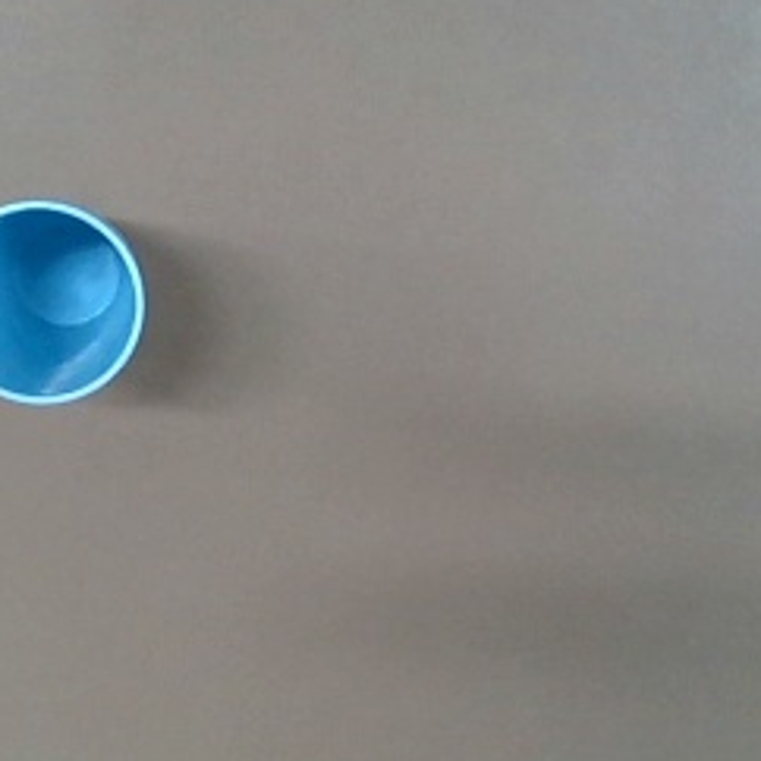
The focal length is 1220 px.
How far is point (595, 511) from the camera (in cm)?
60.2
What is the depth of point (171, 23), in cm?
54.7
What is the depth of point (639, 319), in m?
0.582
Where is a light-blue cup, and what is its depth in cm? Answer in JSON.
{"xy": [39, 281], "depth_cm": 56.3}
